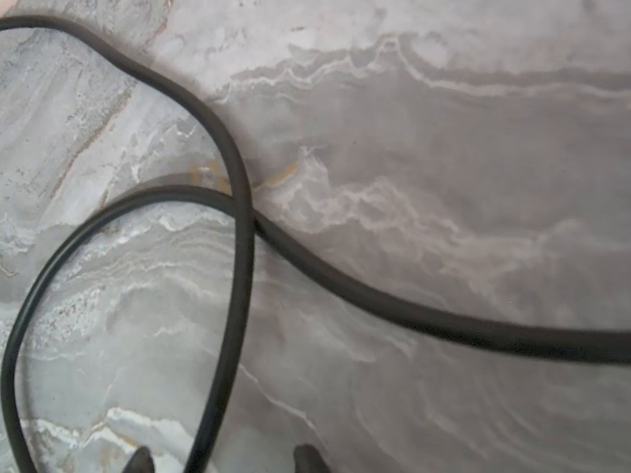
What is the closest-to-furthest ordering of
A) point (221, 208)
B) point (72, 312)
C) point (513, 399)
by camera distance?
1. point (513, 399)
2. point (221, 208)
3. point (72, 312)

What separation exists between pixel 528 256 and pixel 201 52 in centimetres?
11.0

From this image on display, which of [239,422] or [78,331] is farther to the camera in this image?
[78,331]

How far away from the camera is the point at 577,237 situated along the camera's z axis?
90 millimetres

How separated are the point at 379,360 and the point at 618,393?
41mm

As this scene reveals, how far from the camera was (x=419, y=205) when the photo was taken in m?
0.101

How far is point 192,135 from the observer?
129mm

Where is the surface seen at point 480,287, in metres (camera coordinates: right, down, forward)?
(0.033, 0.010, 0.094)

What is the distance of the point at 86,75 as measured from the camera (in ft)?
0.512

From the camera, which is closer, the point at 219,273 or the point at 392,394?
the point at 392,394

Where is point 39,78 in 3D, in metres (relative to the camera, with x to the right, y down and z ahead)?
(-0.131, -0.071, 0.169)

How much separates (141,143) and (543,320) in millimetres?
127

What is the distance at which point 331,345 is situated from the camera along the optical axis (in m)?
0.103

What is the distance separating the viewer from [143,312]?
12.6cm

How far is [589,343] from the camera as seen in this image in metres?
0.086

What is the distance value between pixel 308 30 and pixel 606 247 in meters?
0.085

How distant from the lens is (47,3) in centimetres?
17.6

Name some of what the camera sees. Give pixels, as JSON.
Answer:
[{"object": "thick black rubber cord", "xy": [239, 260]}]
